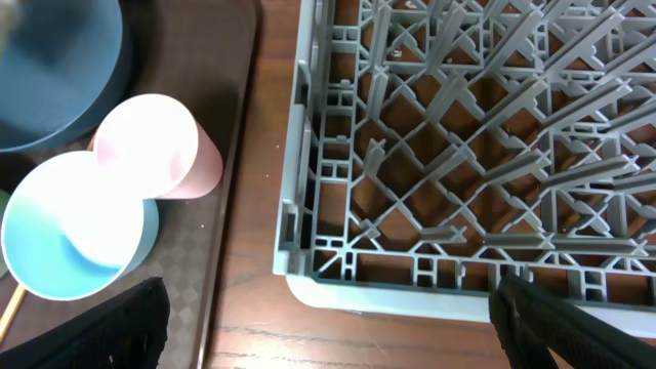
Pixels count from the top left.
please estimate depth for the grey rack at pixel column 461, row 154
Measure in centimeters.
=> Its depth is about 27.7 centimeters.
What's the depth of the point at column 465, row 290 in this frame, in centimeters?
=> Roughly 27.8 centimeters from the viewpoint.
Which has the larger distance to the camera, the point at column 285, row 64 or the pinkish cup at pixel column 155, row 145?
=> The point at column 285, row 64, by depth.
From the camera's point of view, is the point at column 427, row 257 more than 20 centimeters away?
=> Yep.
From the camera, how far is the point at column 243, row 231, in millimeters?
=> Estimated at 303 millimeters.
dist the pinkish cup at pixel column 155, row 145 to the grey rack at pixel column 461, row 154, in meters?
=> Straight line: 0.253 meters.
